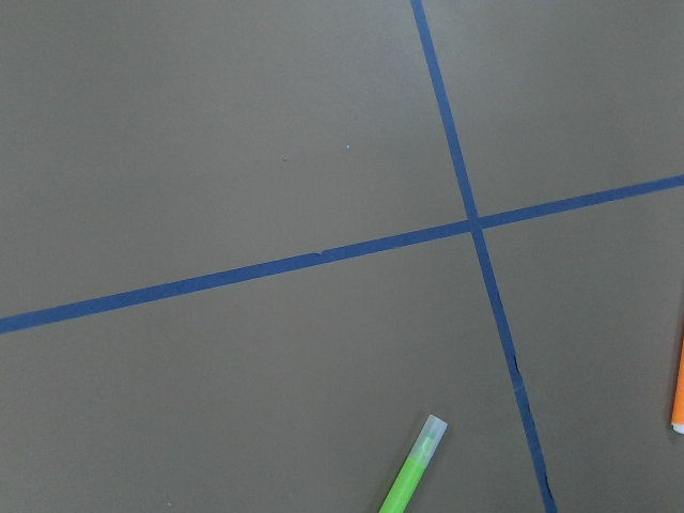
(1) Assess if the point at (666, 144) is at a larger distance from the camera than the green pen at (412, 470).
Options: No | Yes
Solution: Yes
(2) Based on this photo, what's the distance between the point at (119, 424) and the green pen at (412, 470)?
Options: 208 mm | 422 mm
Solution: 208 mm
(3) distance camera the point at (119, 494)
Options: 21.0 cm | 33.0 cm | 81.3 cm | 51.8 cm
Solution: 33.0 cm
